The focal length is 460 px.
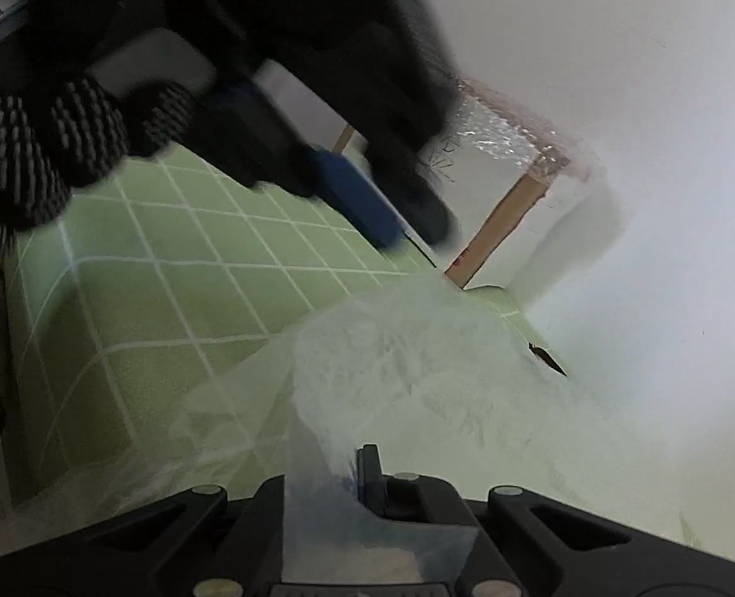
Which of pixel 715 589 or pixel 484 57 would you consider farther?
pixel 484 57

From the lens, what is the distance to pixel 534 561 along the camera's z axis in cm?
6.2

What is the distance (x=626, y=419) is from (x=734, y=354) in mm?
133

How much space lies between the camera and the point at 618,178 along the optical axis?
39.1 centimetres

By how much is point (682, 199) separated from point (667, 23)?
0.180 meters

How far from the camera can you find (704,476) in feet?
1.150

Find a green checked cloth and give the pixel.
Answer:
(182, 289)

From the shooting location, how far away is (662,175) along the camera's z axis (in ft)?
1.191

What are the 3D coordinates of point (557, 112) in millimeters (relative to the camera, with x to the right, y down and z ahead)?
(191, -190, 417)

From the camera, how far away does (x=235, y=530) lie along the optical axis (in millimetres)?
68

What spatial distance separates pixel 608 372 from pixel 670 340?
7.4cm

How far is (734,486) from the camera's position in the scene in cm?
32.8

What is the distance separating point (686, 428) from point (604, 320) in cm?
14.0

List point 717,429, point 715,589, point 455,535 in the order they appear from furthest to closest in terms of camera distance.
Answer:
1. point 717,429
2. point 455,535
3. point 715,589

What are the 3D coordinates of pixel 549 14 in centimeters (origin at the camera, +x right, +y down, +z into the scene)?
(19.2, -30.2, 39.9)

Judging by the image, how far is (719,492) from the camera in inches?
13.33

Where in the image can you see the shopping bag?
[396, 365]

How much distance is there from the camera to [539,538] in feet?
0.213
